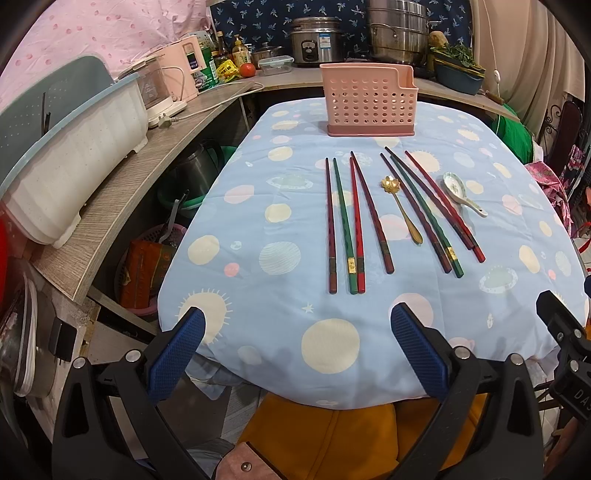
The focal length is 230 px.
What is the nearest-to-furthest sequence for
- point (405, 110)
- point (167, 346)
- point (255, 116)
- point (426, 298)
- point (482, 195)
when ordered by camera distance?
point (167, 346) → point (426, 298) → point (482, 195) → point (405, 110) → point (255, 116)

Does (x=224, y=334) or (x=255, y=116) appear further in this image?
(x=255, y=116)

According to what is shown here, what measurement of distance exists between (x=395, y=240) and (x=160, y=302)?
0.296 meters

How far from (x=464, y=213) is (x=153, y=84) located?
934 millimetres

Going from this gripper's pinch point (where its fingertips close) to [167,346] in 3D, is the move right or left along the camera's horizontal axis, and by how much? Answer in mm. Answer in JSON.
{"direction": "left", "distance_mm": 49}

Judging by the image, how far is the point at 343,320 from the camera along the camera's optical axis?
0.201 m

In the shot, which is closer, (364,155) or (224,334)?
(224,334)

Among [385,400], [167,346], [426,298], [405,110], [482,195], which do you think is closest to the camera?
[167,346]

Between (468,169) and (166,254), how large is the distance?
2.163ft

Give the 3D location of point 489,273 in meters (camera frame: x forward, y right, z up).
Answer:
(0.194, 0.228, -0.041)

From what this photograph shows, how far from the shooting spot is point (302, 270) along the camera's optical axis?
0.241 meters

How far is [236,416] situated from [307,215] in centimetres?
71.9

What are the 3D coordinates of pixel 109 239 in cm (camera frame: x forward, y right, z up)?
(23.7, -25.9, -0.1)

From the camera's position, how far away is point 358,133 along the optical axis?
0.406 m

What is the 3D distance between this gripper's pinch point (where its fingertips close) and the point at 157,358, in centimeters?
8.5

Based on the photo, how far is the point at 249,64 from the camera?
2.562ft

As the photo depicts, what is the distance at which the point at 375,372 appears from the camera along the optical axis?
6.49 inches

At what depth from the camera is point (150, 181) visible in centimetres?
30.9

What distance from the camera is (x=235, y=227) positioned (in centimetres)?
29.5

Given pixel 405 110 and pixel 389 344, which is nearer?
pixel 389 344

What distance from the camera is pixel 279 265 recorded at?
0.249 metres

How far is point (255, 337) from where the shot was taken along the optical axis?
0.658 feet

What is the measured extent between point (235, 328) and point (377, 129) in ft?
1.382

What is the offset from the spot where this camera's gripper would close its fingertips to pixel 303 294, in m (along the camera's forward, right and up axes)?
(0.092, 0.008, -0.021)

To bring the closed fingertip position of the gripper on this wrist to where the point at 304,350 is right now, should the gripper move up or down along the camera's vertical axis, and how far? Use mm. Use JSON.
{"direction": "down", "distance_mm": 65}

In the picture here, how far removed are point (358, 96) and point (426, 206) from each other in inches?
9.34

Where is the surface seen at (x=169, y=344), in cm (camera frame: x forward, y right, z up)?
(7.2, -5.0, -4.1)
